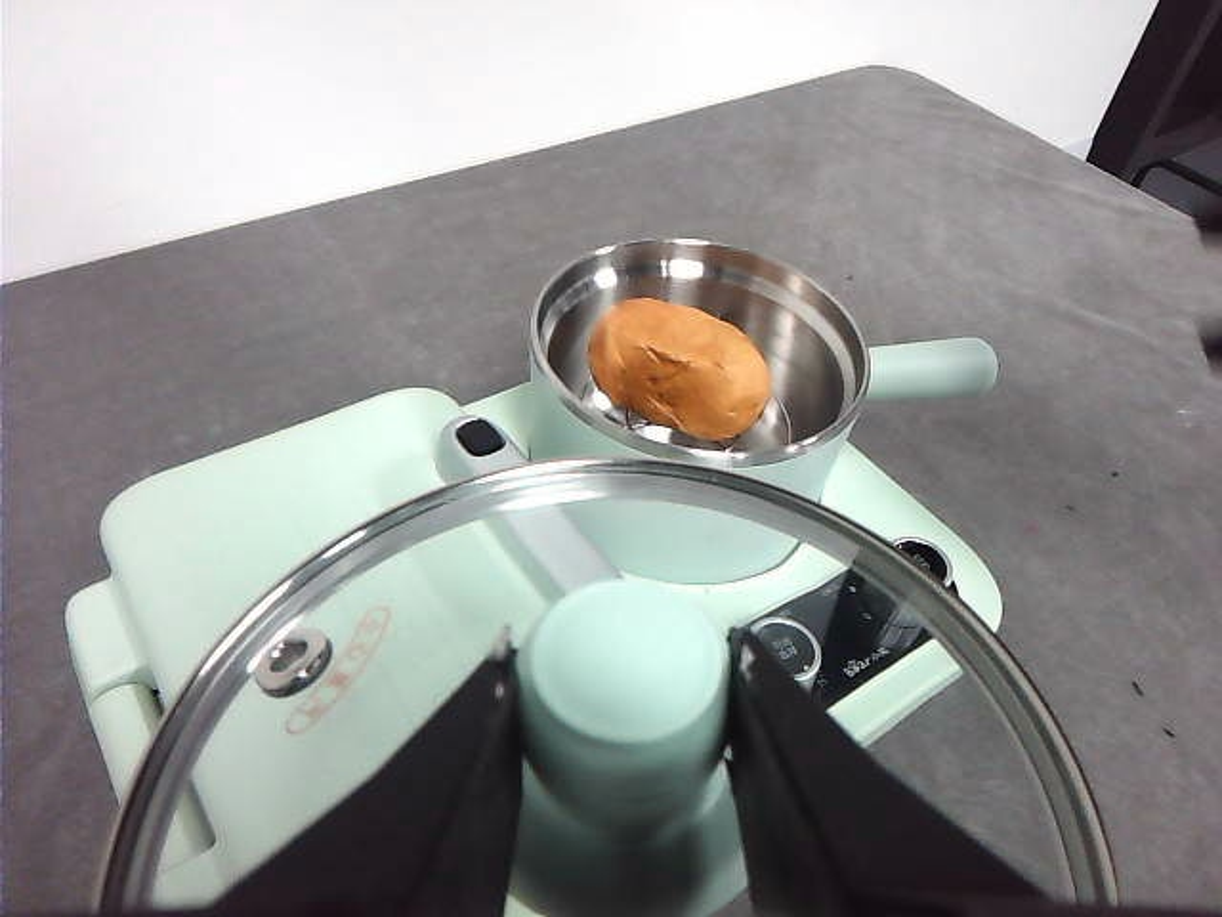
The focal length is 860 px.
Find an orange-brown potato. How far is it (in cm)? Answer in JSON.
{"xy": [678, 365], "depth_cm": 39.4}
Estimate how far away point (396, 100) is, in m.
0.684
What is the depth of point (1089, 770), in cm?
42.4
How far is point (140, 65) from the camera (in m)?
0.564
